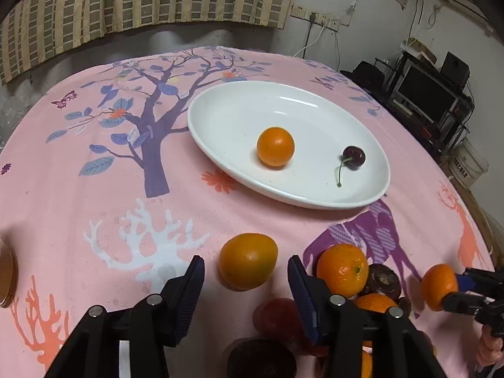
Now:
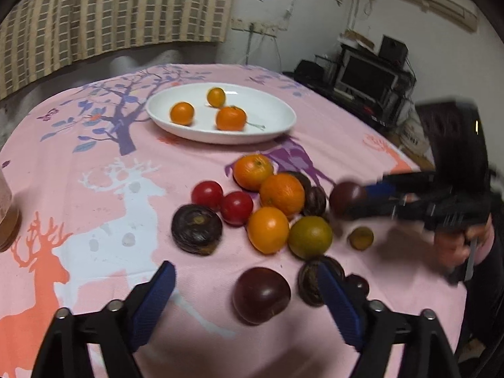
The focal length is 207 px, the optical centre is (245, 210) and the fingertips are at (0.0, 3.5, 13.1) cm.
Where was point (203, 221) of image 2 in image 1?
[275, 371]
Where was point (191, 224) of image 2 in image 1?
out of view
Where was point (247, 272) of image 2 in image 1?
out of view
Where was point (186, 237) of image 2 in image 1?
out of view
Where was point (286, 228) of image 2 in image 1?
[369, 374]
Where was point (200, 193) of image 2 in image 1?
[273, 322]
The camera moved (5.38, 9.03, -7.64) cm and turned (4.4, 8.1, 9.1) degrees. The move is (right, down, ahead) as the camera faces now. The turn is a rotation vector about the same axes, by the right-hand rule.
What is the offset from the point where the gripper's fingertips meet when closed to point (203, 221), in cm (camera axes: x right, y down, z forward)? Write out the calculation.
Same point in image 1: (275, 371)
Lens distortion: too large to triangulate
Estimated depth: about 16.3 cm
Right of the camera = (x - centre x) * depth / focal length = (203 - 245) * 16.3 / 207 = -3.3 cm
Down from the camera = (y - centre y) * depth / focal length = (221 - 210) * 16.3 / 207 = 0.9 cm
Offset = (right, down, depth) - fingertips = (-3.3, 0.9, 16.3) - (0.0, 3.5, 13.1) = (-3.3, -2.6, 3.2) cm
If I closed now, would that point be between the fingertips? no
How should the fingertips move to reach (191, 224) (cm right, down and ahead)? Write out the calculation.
Same point in image 1: out of view, so can't triangulate
Estimated depth: about 15.8 cm
Right of the camera: about -4.3 cm
Down from the camera: about 1.2 cm
Offset = (right, down, depth) - fingertips = (-4.3, 1.2, 15.8) - (0.0, 3.5, 13.1) = (-4.3, -2.3, 2.7) cm
If I closed now, would that point be between the fingertips? no
